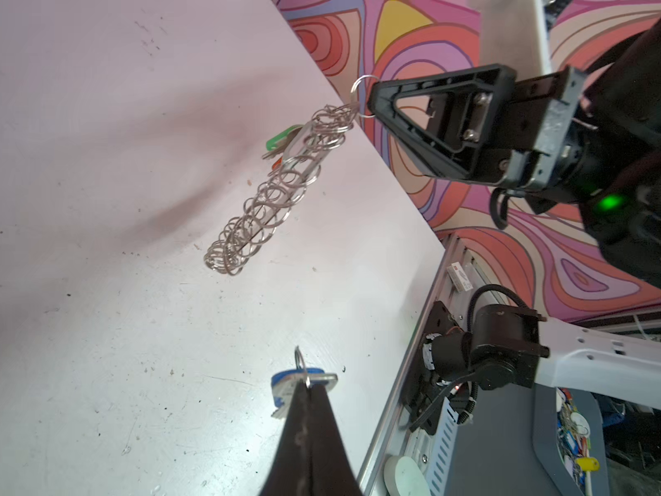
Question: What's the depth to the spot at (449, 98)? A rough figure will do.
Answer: 20cm

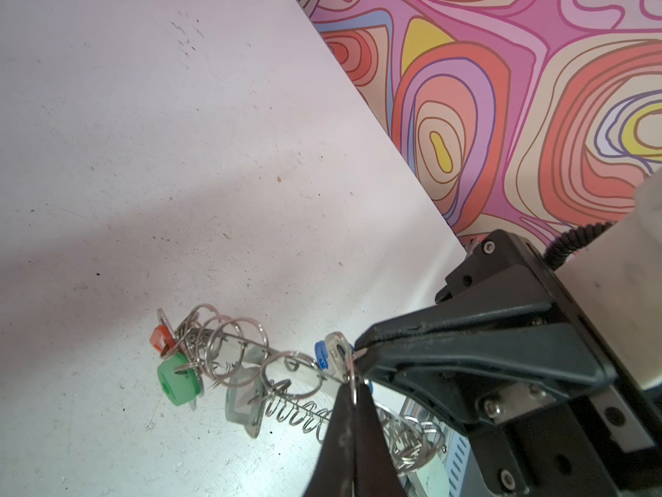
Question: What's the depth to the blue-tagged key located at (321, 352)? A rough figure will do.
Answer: 11cm

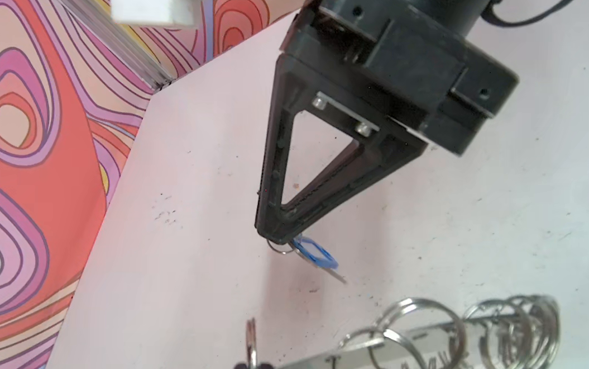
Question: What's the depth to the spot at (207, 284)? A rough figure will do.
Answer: 39cm

